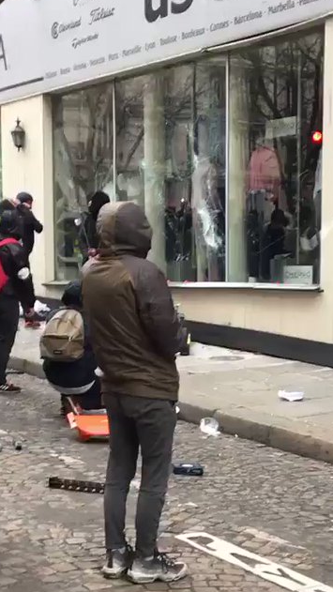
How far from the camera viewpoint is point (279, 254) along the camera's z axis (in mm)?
12266

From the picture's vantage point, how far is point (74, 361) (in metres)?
8.54

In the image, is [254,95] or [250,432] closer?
[250,432]

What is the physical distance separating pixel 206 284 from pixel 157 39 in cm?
349

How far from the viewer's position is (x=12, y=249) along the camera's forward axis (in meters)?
10.5

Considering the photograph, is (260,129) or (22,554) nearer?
(22,554)

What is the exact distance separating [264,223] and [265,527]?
715 cm

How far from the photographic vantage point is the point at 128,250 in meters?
4.90

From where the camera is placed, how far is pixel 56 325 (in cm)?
856

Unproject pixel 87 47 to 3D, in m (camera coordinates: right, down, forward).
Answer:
(-1.20, -3.80, 15.74)

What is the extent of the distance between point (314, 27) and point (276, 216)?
7.38ft

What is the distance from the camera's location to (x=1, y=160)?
62.6ft

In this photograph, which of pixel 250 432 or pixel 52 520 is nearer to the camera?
pixel 52 520

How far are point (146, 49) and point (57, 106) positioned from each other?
11.2 ft

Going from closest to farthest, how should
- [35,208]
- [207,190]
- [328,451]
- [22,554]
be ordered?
[22,554] → [328,451] → [207,190] → [35,208]

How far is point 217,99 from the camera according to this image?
1343 centimetres

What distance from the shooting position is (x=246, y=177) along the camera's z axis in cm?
1296

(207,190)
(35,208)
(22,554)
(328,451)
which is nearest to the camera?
(22,554)

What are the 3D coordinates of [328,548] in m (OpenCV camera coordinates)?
(0.91, 1.42, 5.46)

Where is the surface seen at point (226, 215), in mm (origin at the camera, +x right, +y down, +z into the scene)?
(793, -1056, 13191)

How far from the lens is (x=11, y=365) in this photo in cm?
1233

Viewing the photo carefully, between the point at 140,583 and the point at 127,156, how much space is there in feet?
36.9

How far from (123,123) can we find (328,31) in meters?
5.09
